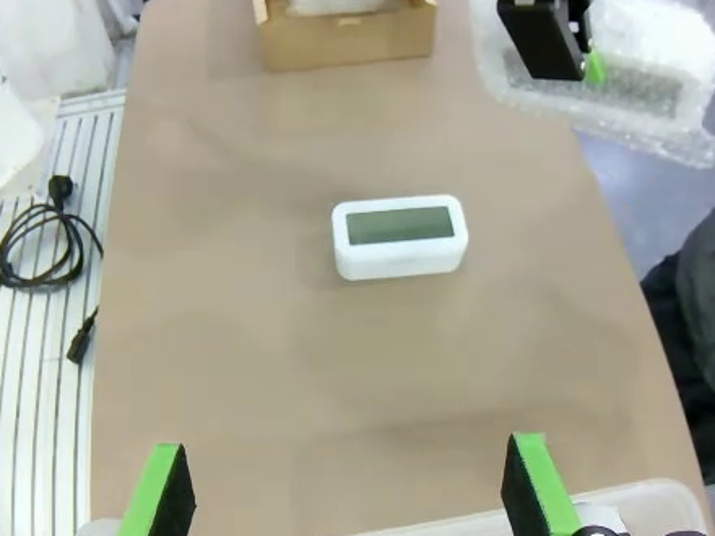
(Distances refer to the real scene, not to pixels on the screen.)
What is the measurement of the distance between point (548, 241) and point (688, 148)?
0.333 meters

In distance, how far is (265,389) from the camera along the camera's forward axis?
0.555 m

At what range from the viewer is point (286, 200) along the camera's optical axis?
0.676 m

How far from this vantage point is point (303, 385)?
1.832 feet

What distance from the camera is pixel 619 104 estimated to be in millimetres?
315

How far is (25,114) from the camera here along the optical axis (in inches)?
33.65

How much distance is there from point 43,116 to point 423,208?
73.8cm

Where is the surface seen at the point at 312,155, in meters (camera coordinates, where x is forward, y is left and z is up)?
(0.714, 0.054, 0.138)

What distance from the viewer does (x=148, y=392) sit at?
1.811 ft

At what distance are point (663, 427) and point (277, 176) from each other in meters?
0.516

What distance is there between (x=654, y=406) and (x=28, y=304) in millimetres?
808

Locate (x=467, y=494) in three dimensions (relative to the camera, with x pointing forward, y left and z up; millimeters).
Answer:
(501, -100, -204)

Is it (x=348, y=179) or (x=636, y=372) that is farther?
(x=348, y=179)

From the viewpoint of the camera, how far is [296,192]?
68.2 cm

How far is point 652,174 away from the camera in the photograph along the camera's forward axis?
1900 millimetres

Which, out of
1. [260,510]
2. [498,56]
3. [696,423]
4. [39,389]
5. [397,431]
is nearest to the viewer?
[498,56]

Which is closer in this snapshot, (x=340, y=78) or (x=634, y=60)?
(x=634, y=60)

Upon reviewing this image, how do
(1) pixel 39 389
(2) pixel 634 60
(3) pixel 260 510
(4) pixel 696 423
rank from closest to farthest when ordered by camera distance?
(2) pixel 634 60 → (3) pixel 260 510 → (1) pixel 39 389 → (4) pixel 696 423

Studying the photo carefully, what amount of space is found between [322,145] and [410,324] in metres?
0.263

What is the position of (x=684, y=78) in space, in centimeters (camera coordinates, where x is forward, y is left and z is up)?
(27.8, -17.9, 10.4)

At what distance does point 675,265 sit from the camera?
74.9 centimetres

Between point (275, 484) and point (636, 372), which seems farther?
point (636, 372)

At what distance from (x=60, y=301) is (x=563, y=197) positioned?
679 mm
